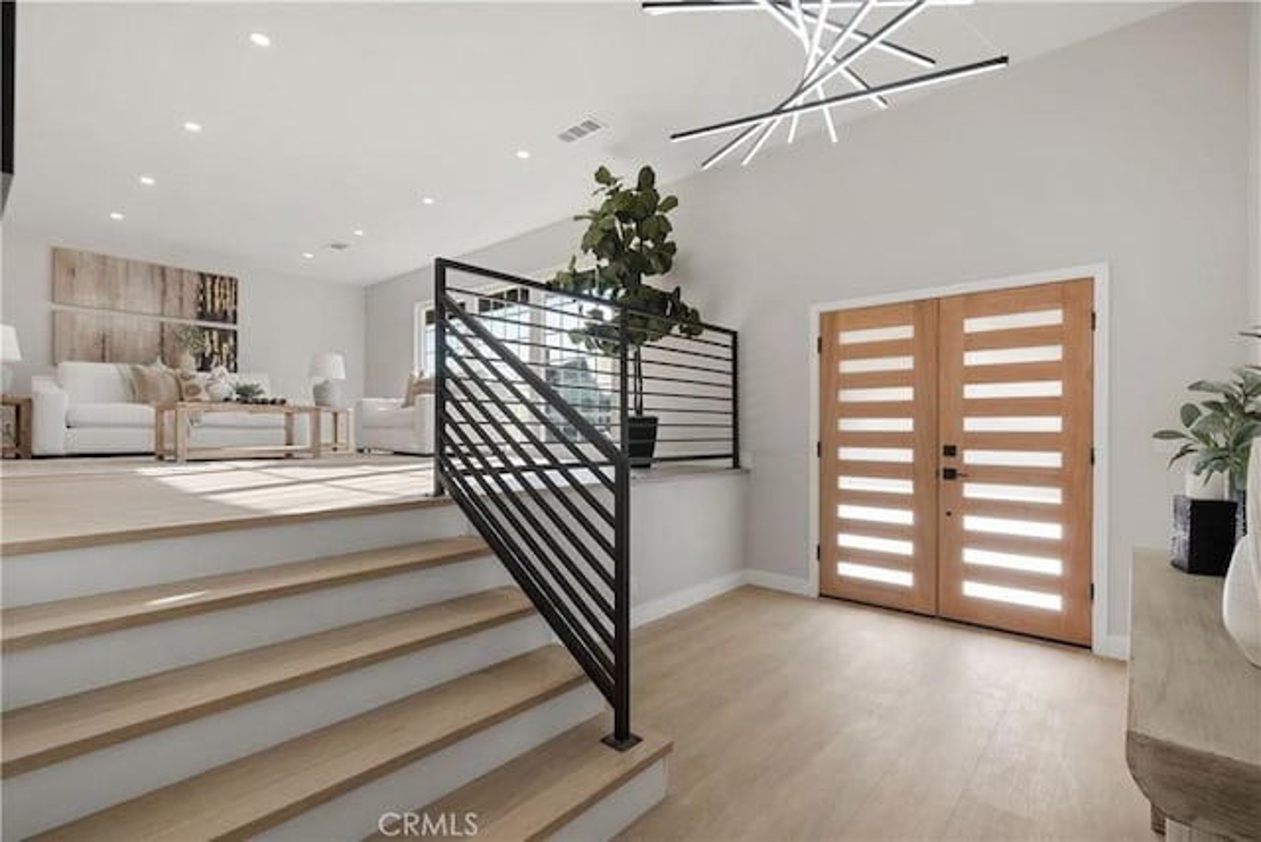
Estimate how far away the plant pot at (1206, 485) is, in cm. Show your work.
Edge pixels: (1184, 485), (1228, 485)
Physical size ~ 14.0 cm
Apparent size = 1228 - 1184 = 44 px
Focal length ~ 580 px
Distance = focal length * physical size / apparent size = 580 * 14.0 / 44 = 184.5 cm
